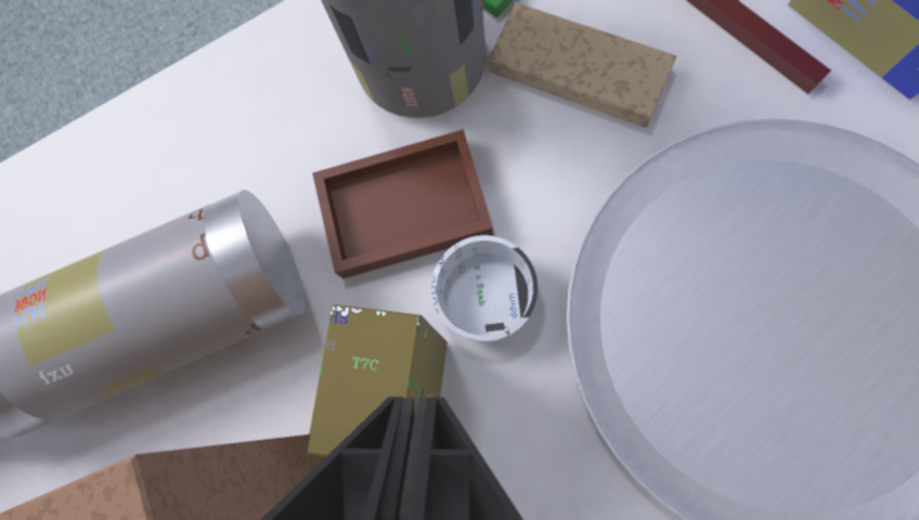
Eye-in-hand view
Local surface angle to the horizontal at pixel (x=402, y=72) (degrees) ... 90
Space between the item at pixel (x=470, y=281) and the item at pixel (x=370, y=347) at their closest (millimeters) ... 5
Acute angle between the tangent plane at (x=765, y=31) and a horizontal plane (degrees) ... 0
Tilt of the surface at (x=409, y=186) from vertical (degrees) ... 90
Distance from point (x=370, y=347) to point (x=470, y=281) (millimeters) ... 93
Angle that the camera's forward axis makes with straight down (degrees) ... 14
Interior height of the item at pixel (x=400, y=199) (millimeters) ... 9
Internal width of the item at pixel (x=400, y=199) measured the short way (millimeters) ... 41
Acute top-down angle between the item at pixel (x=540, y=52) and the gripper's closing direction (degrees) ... 24
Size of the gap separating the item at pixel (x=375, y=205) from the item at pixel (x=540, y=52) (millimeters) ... 38
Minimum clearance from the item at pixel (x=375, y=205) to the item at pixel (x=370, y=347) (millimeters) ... 31
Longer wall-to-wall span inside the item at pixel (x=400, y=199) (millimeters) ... 65
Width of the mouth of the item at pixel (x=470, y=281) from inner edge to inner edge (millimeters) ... 41
